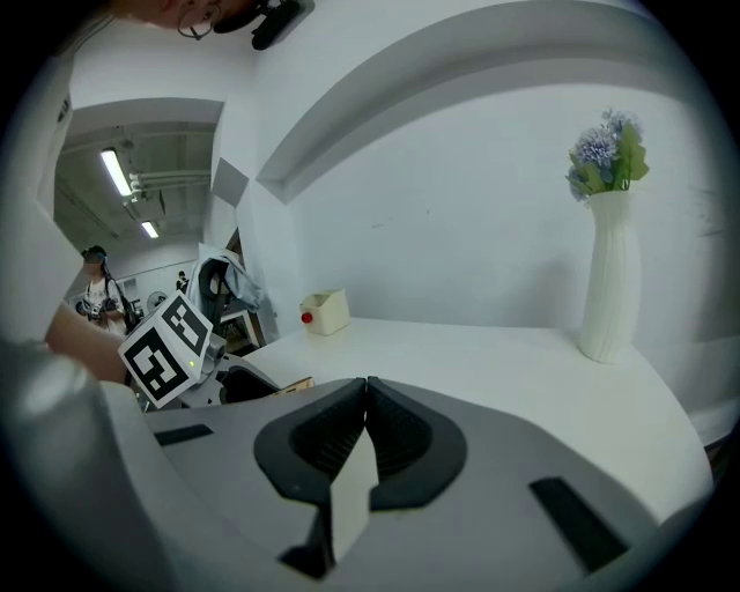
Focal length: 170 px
[request] Measure the straight-line distance from pixel [315, 298] to pixel [330, 327]. Answer in millimeters.
[reply] 115
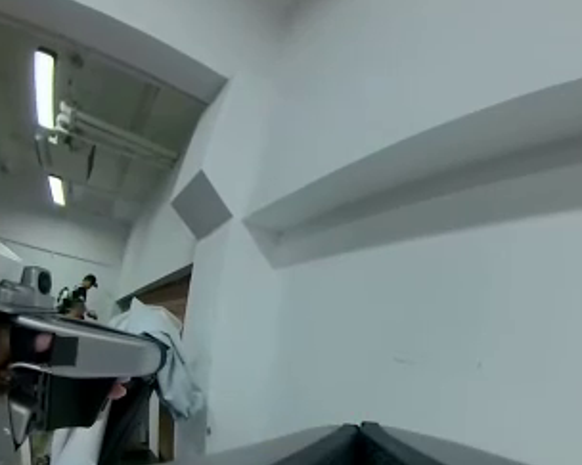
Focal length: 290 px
[request] Measure the straight-line distance from pixel [519, 343] to pixel [121, 427]. Answer in millimeters.
[reply] 790
